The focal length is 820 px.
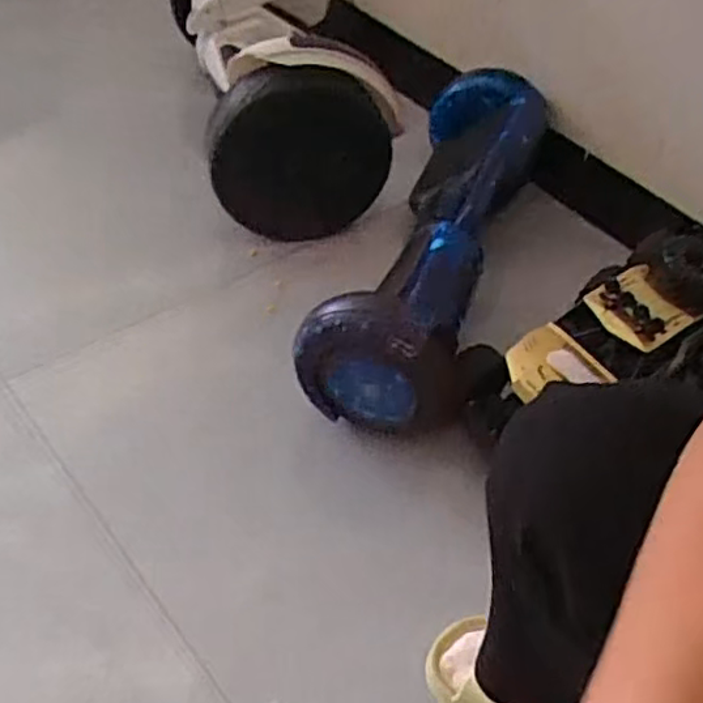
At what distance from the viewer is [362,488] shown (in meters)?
0.870

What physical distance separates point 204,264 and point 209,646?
0.530 metres

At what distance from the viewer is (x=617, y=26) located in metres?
1.054

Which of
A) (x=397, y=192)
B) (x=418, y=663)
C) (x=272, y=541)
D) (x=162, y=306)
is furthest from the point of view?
(x=397, y=192)

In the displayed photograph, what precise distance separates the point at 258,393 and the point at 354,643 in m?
0.325

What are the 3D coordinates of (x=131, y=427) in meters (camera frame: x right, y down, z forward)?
(-0.234, 0.081, 0.889)

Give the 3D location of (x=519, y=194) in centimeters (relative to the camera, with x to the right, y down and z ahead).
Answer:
(22.9, -21.5, 110.2)

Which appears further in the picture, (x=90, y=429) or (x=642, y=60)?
(x=642, y=60)

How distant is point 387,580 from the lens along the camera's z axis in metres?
0.803

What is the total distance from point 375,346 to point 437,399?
4.78 inches

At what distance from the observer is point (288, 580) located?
79.9cm

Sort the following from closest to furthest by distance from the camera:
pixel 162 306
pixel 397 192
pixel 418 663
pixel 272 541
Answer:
pixel 418 663 → pixel 272 541 → pixel 162 306 → pixel 397 192

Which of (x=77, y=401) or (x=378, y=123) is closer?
(x=77, y=401)

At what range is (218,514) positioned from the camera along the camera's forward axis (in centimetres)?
83.9

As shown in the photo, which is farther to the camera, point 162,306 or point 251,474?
point 162,306

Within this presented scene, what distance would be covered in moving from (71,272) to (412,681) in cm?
66.5

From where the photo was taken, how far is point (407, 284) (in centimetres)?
82.1

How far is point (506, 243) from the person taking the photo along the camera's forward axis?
110.8 cm

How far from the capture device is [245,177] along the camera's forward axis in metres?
1.110

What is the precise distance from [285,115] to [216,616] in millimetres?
607

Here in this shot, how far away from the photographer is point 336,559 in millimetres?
815

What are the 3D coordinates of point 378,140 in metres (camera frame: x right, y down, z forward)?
(0.038, -0.292, 1.132)

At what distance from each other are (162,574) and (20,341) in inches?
17.44
